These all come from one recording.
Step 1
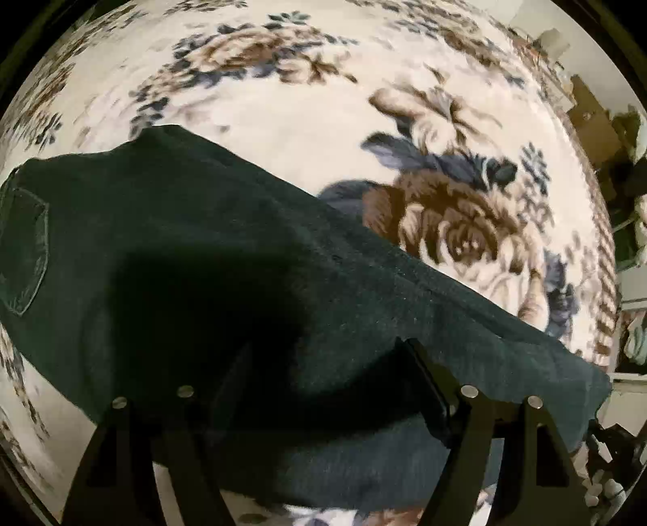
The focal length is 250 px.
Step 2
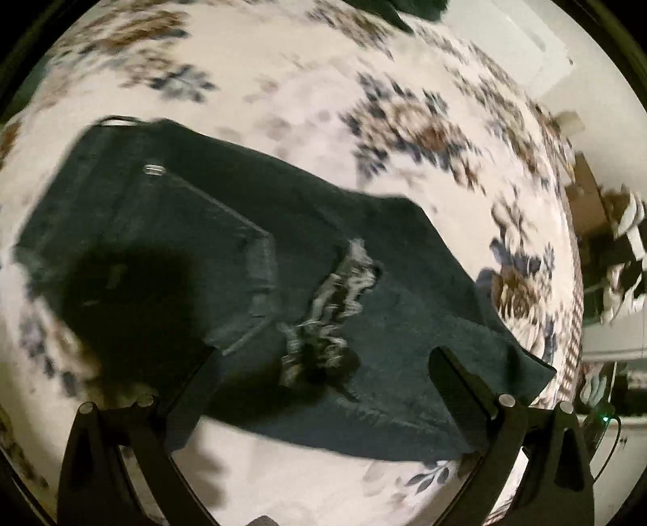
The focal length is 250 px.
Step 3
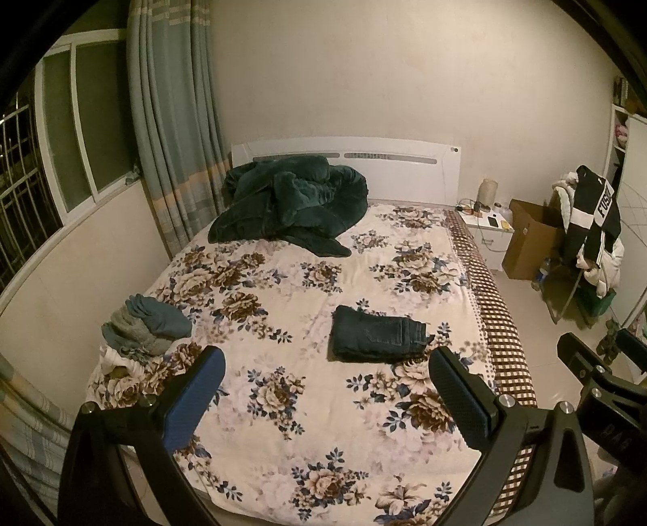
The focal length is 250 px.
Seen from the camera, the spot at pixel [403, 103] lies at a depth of 1.521 m.
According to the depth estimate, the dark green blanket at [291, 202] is 1.370 m from the camera.
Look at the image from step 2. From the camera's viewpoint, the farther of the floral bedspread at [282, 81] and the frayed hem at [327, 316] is the floral bedspread.
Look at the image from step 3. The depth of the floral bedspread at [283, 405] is 0.711 m.
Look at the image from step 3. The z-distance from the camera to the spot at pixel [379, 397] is 0.718 m.
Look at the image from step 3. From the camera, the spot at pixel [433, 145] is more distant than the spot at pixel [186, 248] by 0.229 m.
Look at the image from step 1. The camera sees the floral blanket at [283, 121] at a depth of 0.163 m.
